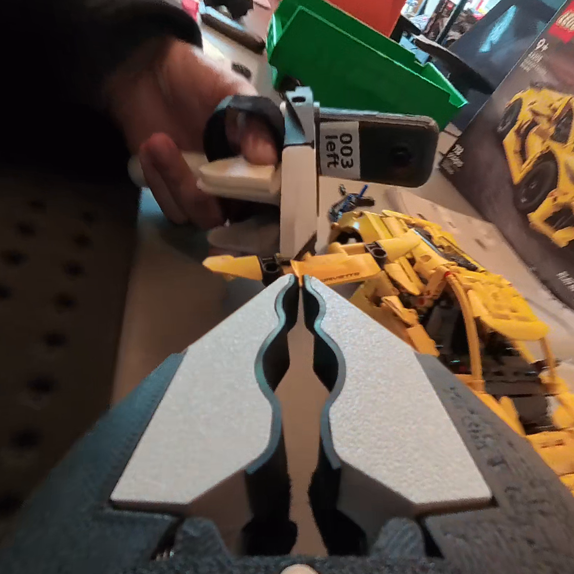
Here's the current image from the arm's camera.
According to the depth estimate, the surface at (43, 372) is 154 mm from the camera.
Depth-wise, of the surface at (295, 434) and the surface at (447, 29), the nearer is the surface at (295, 434).
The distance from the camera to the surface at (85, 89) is 263 mm.
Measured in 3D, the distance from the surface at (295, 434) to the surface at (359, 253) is 99 mm.
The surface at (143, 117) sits 263 mm from the camera.
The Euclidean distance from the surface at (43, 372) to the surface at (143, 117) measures 176 mm.
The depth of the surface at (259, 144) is 200 mm.
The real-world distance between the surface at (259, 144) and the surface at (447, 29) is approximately 3136 mm.
